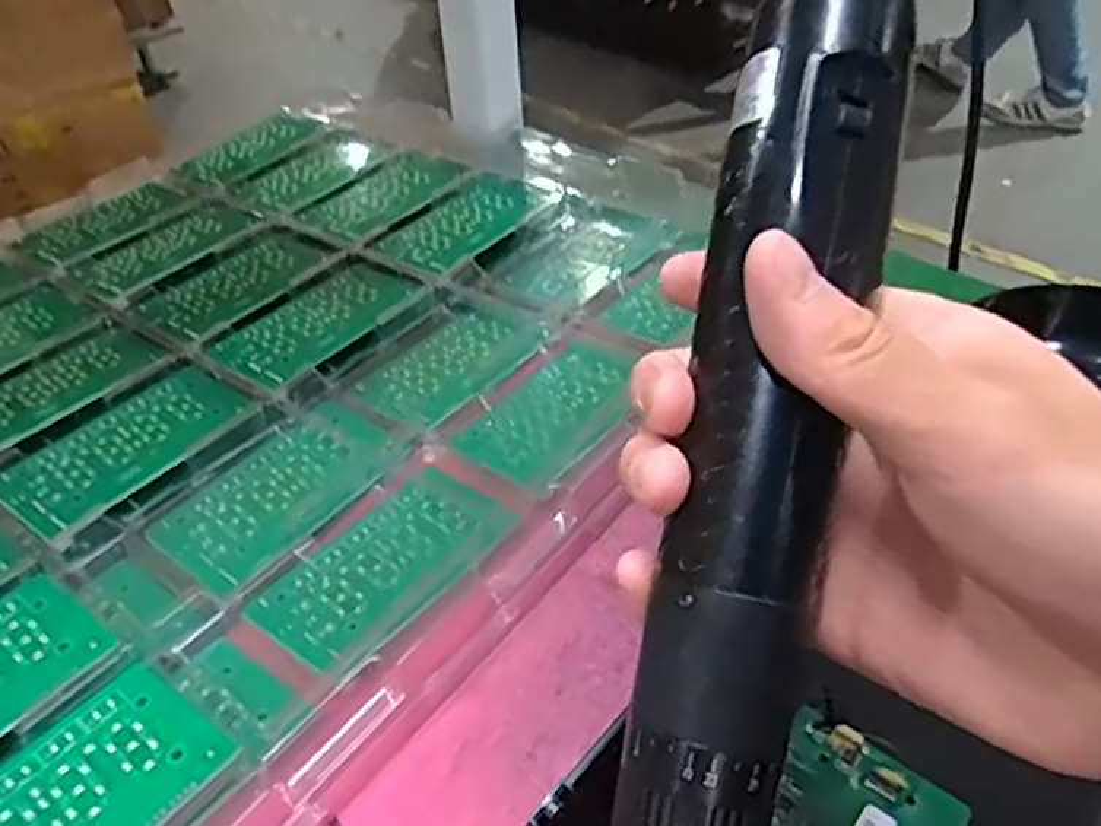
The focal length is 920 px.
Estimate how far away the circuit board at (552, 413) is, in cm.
44.4
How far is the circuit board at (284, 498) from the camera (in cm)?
41.5
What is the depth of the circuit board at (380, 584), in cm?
37.6
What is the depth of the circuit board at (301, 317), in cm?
49.5
